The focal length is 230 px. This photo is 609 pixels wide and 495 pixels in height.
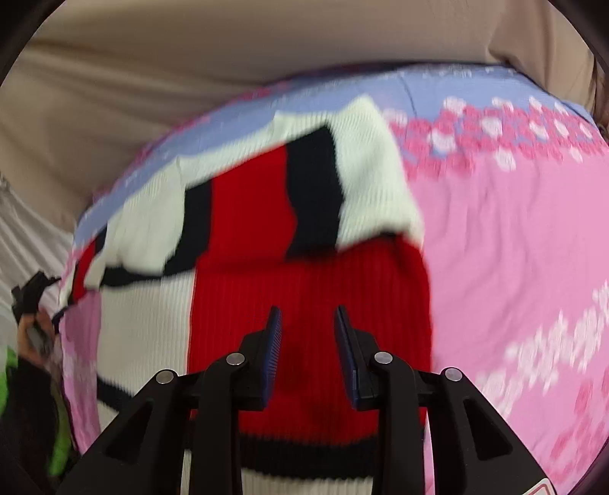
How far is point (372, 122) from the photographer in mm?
217

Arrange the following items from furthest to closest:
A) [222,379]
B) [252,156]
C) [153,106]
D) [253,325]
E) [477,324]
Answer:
[153,106], [252,156], [253,325], [477,324], [222,379]

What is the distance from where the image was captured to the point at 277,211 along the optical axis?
0.214 meters

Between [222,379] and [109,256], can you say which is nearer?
[222,379]

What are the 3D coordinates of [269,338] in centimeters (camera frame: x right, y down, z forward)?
(-1.4, 3.4, 9.4)

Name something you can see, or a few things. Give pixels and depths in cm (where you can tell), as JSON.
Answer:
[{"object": "pink spread", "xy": [514, 247]}, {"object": "small knitted sweater", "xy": [243, 213], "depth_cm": 22.8}]

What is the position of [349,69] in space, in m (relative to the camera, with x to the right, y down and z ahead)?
(0.073, -0.305, 0.289)

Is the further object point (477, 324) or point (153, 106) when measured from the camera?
point (153, 106)

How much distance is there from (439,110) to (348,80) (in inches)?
5.65

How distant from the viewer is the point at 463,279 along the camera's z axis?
0.150 meters

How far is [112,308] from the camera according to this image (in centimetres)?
25.4

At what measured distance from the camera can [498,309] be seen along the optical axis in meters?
0.131

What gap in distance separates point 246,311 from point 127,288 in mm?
206

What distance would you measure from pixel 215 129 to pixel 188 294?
0.859ft

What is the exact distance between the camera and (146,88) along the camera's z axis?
12.22 inches

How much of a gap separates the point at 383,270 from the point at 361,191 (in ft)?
0.226

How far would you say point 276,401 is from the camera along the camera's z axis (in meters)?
0.149

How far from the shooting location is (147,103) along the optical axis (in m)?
0.360
